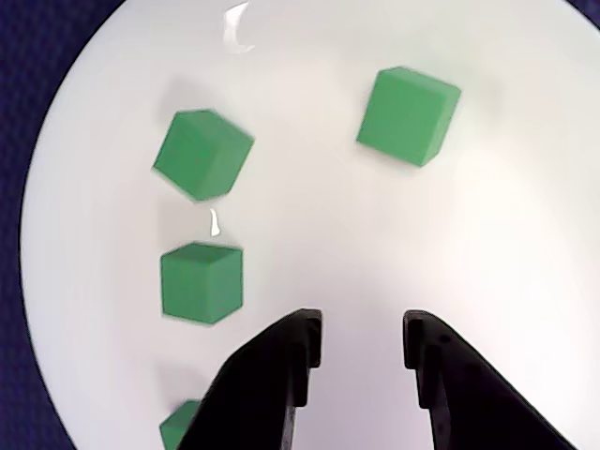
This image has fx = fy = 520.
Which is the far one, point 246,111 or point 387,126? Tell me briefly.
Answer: Between point 246,111 and point 387,126, the more distant from the lens is point 246,111.
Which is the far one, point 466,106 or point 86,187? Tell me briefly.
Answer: Between point 466,106 and point 86,187, the more distant from the lens is point 86,187.
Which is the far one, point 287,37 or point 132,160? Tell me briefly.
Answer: Between point 287,37 and point 132,160, the more distant from the lens is point 132,160.
